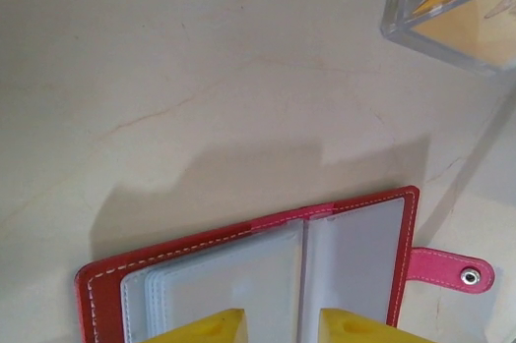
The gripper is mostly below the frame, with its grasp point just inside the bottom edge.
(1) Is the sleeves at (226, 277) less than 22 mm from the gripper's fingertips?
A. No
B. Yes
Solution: A
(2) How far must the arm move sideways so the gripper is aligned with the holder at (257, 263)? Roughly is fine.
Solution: 8 mm left
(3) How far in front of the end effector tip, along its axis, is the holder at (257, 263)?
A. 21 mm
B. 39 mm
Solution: B
